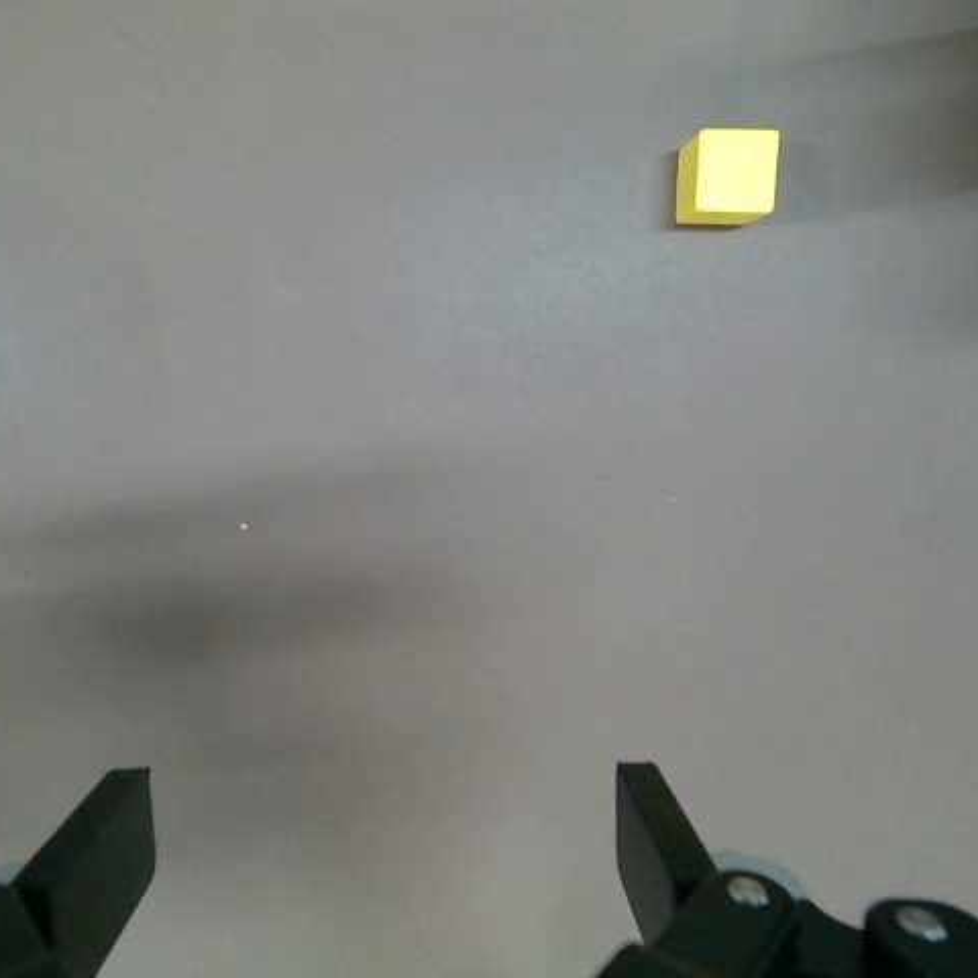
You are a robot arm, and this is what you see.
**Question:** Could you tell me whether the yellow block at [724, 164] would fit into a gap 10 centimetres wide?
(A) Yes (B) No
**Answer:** (A)

